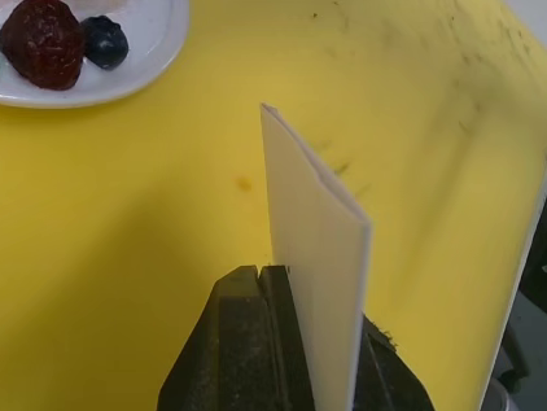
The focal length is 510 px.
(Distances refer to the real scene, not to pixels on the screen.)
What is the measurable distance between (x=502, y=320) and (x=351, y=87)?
114 millimetres

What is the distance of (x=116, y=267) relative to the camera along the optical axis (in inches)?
4.70

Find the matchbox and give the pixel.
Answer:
(315,245)

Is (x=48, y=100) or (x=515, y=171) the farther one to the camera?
(x=515, y=171)

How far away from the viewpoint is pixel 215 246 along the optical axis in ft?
0.458

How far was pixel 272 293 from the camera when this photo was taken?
0.078 metres

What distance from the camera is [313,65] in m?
0.217

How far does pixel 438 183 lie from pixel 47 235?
6.77 inches

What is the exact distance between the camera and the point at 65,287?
0.110 metres

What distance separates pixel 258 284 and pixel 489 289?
161mm

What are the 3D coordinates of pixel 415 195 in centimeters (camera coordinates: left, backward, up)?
(-5.7, -21.6, 0.4)

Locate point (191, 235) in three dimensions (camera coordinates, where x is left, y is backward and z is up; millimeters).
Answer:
(23, -137, -8)

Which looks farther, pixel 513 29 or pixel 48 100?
pixel 513 29

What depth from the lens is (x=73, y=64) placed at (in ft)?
0.398

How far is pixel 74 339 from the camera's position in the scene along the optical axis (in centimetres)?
10.6

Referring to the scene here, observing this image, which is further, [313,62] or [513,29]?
[513,29]

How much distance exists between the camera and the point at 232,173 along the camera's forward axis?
15.8 cm

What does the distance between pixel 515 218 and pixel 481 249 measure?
1.81 inches
